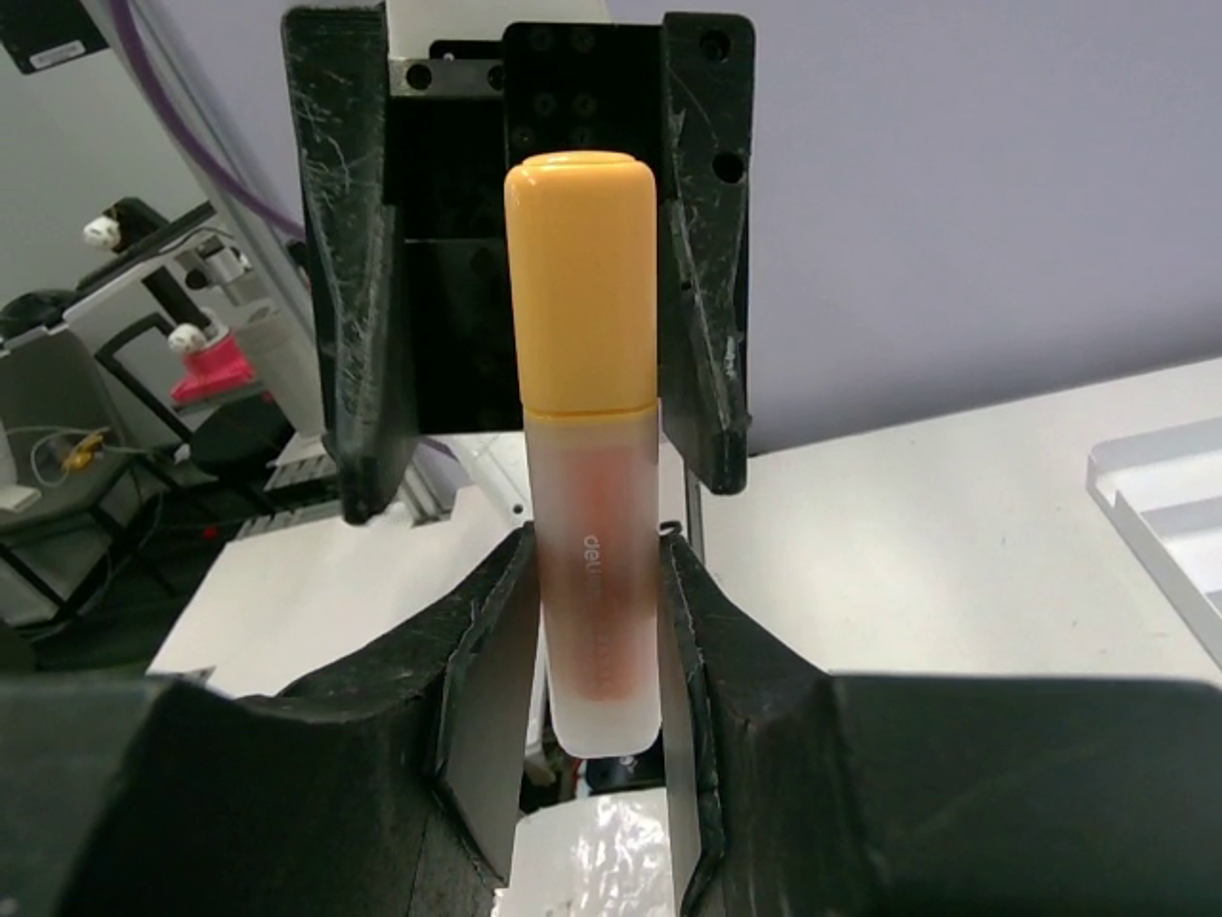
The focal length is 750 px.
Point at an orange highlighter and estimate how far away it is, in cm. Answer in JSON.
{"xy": [579, 209], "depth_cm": 11.5}
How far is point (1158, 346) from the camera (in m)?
0.741
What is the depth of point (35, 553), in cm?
234.7
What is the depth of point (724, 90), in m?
0.175
